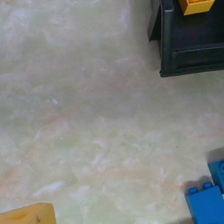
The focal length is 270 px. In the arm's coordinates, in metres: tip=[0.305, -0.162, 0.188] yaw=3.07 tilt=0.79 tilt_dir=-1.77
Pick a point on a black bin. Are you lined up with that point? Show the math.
Black bin: at (221, 58)
Where the gripper would land if lowered vertically: (120, 195)
Error right in the picture ≈ 0.095 m
Error up in the picture ≈ 0.132 m
Picture right, in the arm's axes = (cos(yaw), sin(yaw)) = (cos(3.07), sin(3.07)) = (-0.997, 0.072)
Picture up, in the arm's axes = (-sin(yaw), cos(yaw)) = (-0.072, -0.997)
Move = error right × picture right + error up × picture up = 0.095 × (-0.997, 0.072) + 0.132 × (-0.072, -0.997) = (-0.104, -0.125) m
Goal = tip + move = (0.305, -0.162) + (-0.104, -0.125) = (0.201, -0.287) m
Length of the move = √((-0.104)² + (-0.125)²) = 0.163 m
Lined up (within 0.02 m)? 0.163 ≥ 0.02, so no
